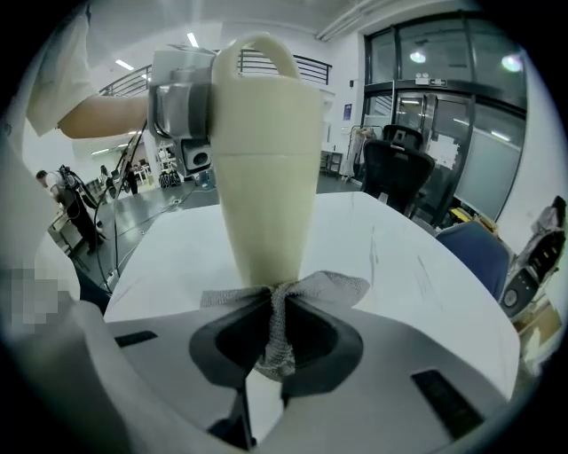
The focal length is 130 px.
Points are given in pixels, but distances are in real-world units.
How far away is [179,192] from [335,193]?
3.359 m

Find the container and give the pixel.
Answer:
[265,168]

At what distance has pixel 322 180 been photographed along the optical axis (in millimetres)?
3346

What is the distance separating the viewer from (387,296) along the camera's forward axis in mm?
147

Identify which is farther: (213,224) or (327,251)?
(213,224)

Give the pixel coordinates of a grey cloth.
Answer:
(282, 310)

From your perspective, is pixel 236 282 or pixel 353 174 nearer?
pixel 236 282

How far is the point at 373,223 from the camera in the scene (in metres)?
0.293

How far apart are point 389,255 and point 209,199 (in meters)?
2.575

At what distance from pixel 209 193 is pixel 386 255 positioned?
287.3cm

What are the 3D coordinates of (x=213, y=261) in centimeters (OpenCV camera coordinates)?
(-10.5, 4.9, 19.3)

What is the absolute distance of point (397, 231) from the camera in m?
0.264

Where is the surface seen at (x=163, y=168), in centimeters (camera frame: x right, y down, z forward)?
(-292.3, -151.8, 253.5)

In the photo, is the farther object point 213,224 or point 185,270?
point 213,224

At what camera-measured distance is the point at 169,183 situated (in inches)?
110.64

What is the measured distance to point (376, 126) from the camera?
2.104 m

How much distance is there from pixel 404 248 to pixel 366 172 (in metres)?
0.954

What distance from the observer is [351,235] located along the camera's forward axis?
258mm

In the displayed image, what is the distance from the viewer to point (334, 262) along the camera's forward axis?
20.5 centimetres
